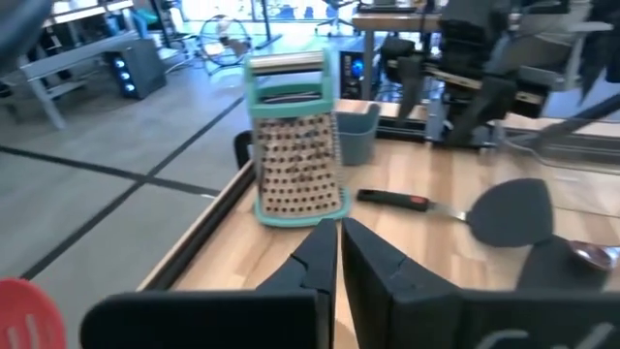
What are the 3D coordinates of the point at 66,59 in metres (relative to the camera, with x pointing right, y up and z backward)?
(-2.358, 1.133, -2.977)

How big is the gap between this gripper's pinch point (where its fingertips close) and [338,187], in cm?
36.5

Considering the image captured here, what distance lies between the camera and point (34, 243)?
171.7 cm

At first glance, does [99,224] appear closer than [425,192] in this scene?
No

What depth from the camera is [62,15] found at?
9.519 ft

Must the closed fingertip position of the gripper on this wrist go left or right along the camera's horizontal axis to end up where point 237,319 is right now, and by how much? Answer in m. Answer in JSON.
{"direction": "left", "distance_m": 0.019}

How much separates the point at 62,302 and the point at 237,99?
7.305ft

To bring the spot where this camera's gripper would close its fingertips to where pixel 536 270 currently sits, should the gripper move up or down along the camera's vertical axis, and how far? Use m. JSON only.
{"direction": "down", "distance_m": 0.095}

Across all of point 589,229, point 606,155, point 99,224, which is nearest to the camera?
point 589,229

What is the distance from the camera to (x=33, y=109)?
332.1 cm

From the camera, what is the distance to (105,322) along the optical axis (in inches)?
1.41

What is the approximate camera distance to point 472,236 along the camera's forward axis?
0.464 m

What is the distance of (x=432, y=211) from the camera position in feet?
1.674

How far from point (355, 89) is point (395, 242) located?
2.174 m

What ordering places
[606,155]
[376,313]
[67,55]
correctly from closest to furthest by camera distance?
1. [376,313]
2. [606,155]
3. [67,55]

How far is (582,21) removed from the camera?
153.3 centimetres

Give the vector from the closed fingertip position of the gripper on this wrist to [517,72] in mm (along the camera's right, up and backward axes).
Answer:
(191, 122, -194)

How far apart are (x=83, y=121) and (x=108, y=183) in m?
1.344

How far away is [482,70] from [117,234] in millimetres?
1929

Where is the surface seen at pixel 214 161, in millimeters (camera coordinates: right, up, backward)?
(-698, 117, -2246)

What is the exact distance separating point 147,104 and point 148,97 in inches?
7.73

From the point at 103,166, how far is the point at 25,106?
2.015 metres

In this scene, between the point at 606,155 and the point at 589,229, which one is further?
the point at 606,155

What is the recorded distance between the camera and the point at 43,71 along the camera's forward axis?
284.3cm

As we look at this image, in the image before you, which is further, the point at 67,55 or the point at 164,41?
the point at 164,41

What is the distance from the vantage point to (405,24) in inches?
66.25

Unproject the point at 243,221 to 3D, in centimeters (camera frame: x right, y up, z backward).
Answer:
(-11.4, -7.3, -52.6)
